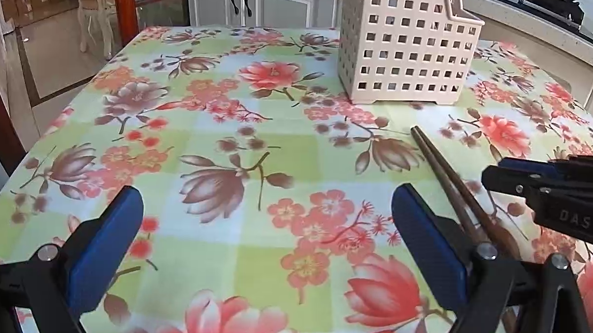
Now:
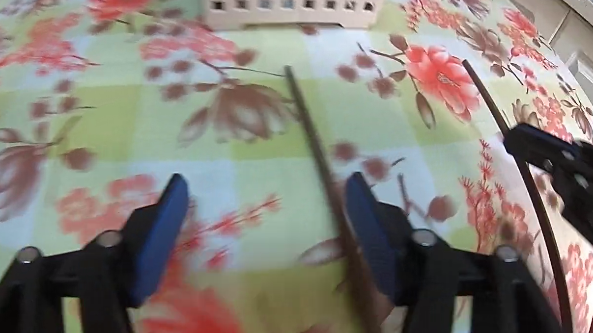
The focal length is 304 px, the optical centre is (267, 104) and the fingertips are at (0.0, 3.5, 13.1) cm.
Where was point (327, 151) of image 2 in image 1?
[446, 177]
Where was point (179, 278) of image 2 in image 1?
[373, 250]
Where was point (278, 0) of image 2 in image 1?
[400, 84]
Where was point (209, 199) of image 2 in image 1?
[381, 203]
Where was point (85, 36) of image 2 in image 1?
[250, 98]
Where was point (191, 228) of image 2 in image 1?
[374, 220]
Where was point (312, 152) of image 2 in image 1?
[437, 177]
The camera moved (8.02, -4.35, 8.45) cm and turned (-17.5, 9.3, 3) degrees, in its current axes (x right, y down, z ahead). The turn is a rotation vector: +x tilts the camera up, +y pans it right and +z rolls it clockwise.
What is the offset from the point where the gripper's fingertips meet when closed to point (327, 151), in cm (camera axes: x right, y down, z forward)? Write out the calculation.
In image 1: (446, 177)
Lens distortion: too large to triangulate
Depth by eye ≈ 16.6 cm
Right of the camera = (x - centre x) × depth / focal length = (327 - 267) × 16.6 / 304 = 3.3 cm
Down from the camera = (y - centre y) × depth / focal length = (151 - 104) × 16.6 / 304 = 2.6 cm
From the fingertips = (right, down, depth) - fingertips = (3.3, 2.6, 16.6) - (0.0, 3.5, 13.1) = (3.3, -0.9, 3.5) cm
Between the fingers? no
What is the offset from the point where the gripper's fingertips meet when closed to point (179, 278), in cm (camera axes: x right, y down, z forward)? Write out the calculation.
In image 1: (373, 250)
Lens distortion: too large to triangulate
Depth by eye ≈ 11.6 cm
Right of the camera ≈ -4.0 cm
Down from the camera ≈ 7.8 cm
From the fingertips = (right, down, depth) - fingertips = (-4.0, 7.8, 11.6) - (0.0, 3.5, 13.1) = (-4.0, 4.3, -1.5) cm
Between the fingers? no
